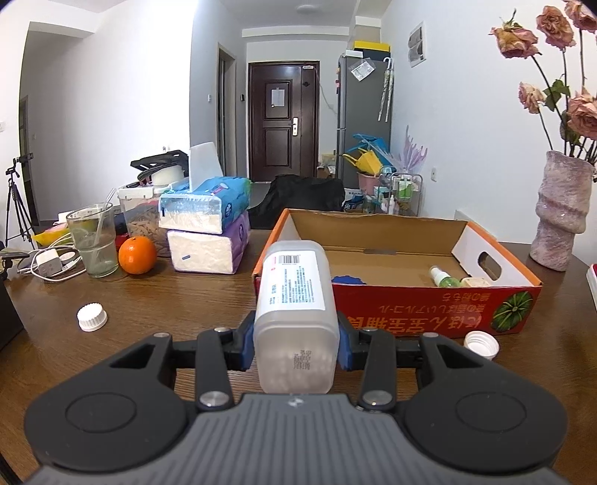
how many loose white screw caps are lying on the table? two caps
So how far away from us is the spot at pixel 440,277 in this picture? Approx. 35.4 cm.
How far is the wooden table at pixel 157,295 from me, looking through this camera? Approx. 34.8 cm.
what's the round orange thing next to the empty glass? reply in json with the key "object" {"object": "orange"}
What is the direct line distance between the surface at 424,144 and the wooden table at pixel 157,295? Approx. 204.9 cm.
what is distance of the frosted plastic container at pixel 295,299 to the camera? Approx. 12.6 cm.
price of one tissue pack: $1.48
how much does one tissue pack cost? one tissue pack costs $1.48.
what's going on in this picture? a black gripper is holding a frosted plastic bottle over a brown table, with an open cardboard box, tissue packs, a glass and a vase of pink flowers around it.
